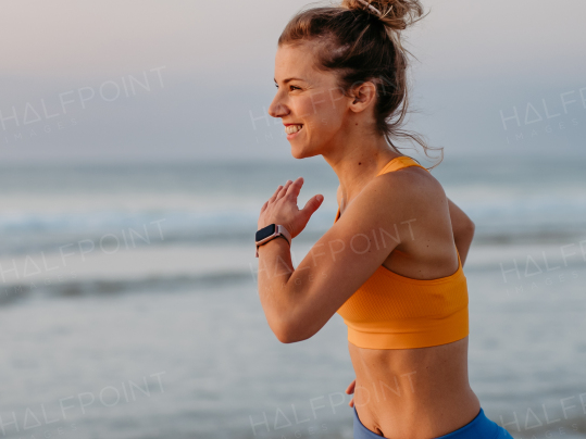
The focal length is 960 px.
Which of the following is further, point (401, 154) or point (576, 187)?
point (576, 187)

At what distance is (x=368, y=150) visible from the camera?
225 cm

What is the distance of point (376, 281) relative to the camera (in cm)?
216

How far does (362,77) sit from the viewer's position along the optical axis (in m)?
2.21

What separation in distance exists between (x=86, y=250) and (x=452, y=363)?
624 inches

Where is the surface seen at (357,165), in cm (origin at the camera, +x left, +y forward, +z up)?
(-15, 225, 13)

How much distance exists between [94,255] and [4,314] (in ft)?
19.2

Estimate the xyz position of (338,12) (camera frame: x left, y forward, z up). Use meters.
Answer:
(-0.10, 2.20, 0.47)

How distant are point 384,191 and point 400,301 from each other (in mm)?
258

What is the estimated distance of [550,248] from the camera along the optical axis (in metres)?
17.6

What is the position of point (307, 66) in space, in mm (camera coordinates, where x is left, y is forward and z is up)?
(-31, 2183, 348)

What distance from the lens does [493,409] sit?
6800mm

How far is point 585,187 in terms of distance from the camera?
43033mm

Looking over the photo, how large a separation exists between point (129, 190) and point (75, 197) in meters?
3.83

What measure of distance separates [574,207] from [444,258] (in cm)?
2871

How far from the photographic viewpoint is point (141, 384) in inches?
292

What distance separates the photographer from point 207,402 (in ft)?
22.5

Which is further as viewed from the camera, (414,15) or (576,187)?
(576,187)

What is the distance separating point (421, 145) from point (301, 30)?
45 centimetres

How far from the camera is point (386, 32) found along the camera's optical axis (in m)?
2.25
